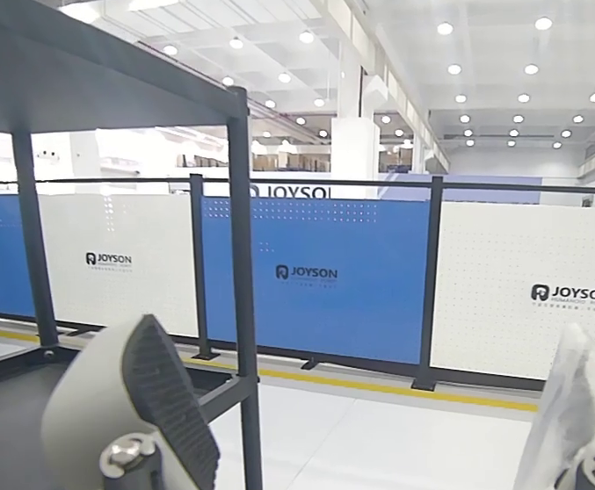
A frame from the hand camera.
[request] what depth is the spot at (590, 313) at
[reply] 1.899 m.
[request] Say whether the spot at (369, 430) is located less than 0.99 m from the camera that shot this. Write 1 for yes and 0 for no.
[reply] 0
